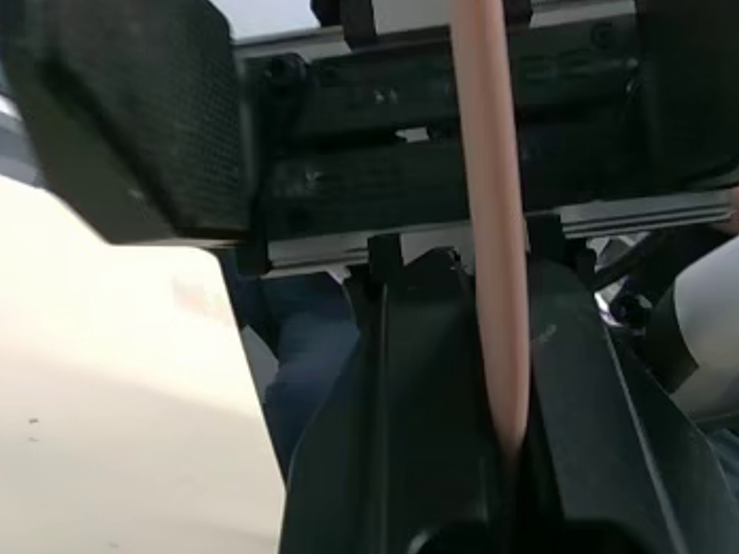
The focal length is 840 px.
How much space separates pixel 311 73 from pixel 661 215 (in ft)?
0.190

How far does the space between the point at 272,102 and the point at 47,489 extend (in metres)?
0.271

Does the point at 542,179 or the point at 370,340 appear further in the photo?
the point at 542,179

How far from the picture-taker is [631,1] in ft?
0.402

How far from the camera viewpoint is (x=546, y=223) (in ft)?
0.398

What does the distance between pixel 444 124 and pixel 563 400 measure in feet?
0.238

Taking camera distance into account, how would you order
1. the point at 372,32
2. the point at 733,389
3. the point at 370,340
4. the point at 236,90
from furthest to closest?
the point at 733,389
the point at 372,32
the point at 236,90
the point at 370,340

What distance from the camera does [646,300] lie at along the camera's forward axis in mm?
336

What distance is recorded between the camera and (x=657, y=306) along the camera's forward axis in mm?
323

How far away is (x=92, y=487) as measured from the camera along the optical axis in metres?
0.362

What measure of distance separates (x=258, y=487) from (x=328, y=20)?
0.313 m

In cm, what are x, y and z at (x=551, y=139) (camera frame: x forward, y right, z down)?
(11.9, 2.6, -2.0)

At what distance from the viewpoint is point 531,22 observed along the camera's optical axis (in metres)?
0.123

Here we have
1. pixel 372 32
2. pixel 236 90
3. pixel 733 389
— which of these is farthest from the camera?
pixel 733 389

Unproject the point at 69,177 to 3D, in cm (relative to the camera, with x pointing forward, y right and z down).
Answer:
(8.3, -3.0, -1.0)

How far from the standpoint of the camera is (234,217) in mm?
114

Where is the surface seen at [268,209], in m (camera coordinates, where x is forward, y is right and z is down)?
(0.129, -0.016, -0.010)

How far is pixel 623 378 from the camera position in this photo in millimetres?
66

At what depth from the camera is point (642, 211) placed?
0.401 ft

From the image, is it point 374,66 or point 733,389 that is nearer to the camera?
point 374,66

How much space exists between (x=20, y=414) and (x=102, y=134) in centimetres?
33.7

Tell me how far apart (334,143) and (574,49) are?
0.039 metres

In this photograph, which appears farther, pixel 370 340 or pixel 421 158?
pixel 421 158
